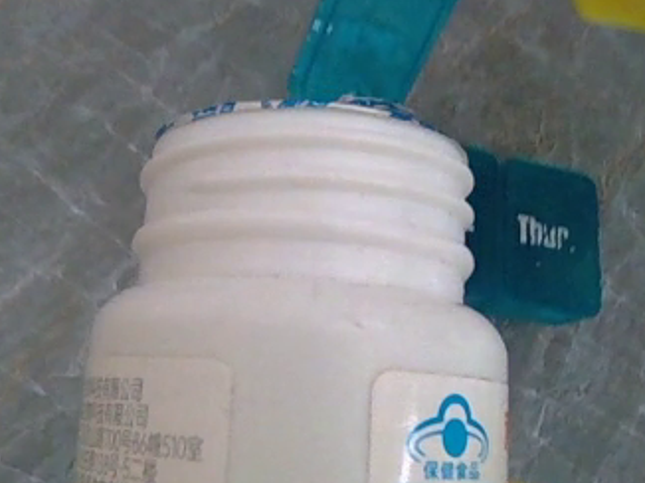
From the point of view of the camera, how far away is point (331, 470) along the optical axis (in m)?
0.062

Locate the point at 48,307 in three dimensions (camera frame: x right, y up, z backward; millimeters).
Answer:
(-63, -15, -174)

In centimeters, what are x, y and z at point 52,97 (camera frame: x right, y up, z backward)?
(-6.7, 3.6, -18.9)

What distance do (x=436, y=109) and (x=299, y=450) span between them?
0.176m

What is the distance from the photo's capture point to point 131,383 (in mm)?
67

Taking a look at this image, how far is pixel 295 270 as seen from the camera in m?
0.069

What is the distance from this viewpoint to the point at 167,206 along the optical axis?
0.076 meters

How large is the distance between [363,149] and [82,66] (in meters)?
0.143

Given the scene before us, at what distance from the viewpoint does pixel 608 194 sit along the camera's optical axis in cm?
23.8

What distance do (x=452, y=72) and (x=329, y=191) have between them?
0.564 ft

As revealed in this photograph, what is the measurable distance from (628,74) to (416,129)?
205mm

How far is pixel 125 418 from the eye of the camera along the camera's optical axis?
0.067 m

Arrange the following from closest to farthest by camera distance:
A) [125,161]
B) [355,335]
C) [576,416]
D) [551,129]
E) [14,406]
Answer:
[355,335]
[14,406]
[125,161]
[576,416]
[551,129]

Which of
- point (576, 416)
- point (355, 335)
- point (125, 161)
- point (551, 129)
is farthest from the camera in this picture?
point (551, 129)

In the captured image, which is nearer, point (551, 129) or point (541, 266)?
point (541, 266)

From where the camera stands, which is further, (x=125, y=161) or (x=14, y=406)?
(x=125, y=161)

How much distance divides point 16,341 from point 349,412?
0.128 m

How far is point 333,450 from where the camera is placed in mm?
63

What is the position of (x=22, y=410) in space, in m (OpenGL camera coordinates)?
(-0.066, -0.037, -0.166)

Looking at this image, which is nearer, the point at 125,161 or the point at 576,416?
the point at 125,161

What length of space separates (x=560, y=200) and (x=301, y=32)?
8.4cm

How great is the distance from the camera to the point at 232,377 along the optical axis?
6.3 centimetres

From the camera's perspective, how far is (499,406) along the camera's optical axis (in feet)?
0.245
